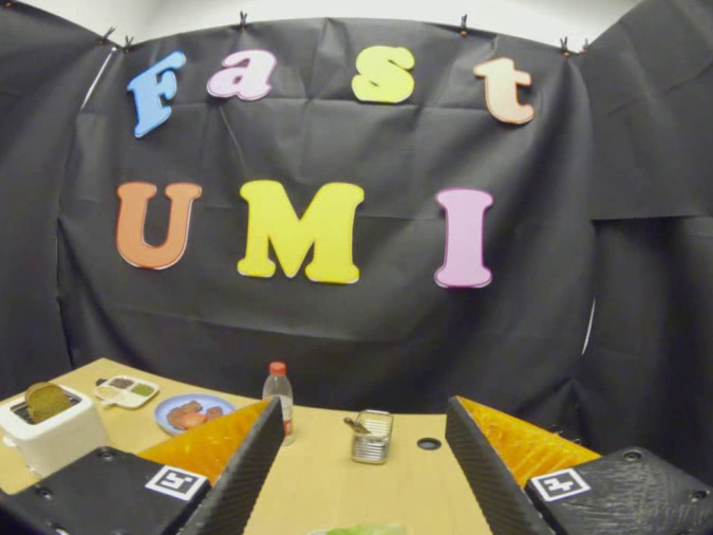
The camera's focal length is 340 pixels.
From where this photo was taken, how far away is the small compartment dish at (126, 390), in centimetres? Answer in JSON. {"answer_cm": 69.7}
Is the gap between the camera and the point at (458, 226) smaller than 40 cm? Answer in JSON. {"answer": false}
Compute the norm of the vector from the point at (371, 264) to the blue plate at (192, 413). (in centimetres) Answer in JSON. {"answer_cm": 65.4}
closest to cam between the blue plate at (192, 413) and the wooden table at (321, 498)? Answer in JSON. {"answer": "wooden table"}
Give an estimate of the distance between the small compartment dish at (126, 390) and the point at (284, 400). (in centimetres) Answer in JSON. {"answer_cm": 48.8}
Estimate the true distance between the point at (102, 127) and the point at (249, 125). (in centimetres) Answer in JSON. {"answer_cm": 62.6}
